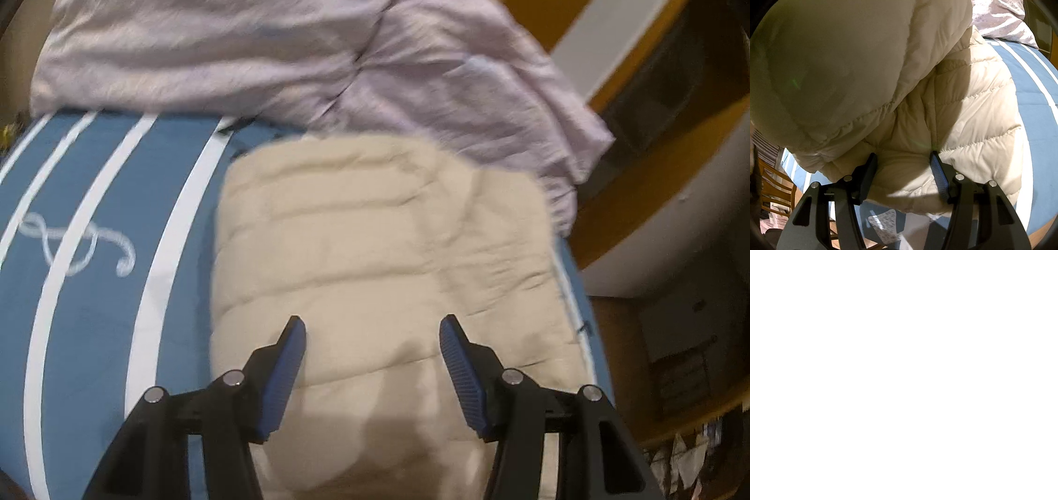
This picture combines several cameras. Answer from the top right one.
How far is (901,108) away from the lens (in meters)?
0.119

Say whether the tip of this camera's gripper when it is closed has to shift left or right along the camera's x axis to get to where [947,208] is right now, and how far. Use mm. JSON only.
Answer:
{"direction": "right", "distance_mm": 35}

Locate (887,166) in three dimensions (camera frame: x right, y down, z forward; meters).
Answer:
(-0.015, 0.039, 0.105)

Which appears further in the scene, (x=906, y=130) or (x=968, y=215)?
(x=906, y=130)

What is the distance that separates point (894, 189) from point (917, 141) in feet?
0.168

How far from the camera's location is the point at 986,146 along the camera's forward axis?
86mm

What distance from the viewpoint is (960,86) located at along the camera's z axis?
11.2 centimetres

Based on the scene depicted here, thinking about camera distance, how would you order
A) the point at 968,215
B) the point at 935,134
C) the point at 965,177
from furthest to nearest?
1. the point at 935,134
2. the point at 965,177
3. the point at 968,215

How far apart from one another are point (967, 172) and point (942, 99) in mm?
79

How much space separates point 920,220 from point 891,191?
0.069 metres

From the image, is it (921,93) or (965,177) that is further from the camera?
(921,93)

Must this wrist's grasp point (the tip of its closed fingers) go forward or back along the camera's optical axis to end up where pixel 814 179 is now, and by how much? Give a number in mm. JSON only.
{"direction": "forward", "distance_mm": 32}

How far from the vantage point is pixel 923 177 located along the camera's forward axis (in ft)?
0.330

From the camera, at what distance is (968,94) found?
108 millimetres

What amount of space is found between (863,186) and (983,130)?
110 mm

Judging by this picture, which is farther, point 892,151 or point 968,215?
point 892,151

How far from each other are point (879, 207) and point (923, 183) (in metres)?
0.086

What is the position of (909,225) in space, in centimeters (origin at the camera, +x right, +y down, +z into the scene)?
(0.7, 12.7, 11.1)

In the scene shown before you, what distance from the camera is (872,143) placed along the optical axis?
0.113 m

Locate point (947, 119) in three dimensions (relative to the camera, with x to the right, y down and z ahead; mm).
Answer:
(44, -6, 113)

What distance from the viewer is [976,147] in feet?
0.300

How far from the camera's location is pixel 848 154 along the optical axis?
0.100 metres

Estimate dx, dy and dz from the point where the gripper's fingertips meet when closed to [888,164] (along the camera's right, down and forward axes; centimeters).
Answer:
(-1.6, 0.0, -2.3)

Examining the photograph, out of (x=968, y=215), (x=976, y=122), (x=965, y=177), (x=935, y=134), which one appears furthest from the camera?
(x=935, y=134)

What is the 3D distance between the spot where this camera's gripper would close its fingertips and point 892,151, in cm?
2.2

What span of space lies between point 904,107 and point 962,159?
0.249ft

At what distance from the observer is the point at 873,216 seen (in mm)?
125
